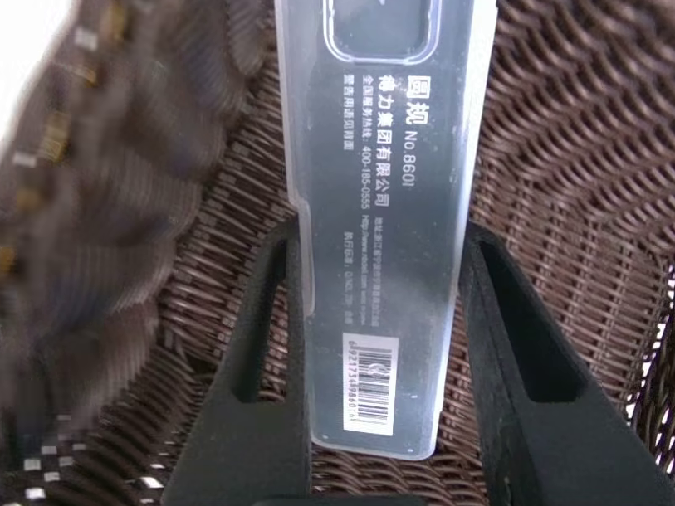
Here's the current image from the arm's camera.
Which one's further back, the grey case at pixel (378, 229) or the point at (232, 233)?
The point at (232, 233).
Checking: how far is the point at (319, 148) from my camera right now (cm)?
10.2cm.
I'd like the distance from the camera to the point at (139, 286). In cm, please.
16.6cm.
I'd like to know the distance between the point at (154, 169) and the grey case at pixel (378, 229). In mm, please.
65mm.
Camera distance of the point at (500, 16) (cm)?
16.5cm.
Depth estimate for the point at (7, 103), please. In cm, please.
18.5cm.
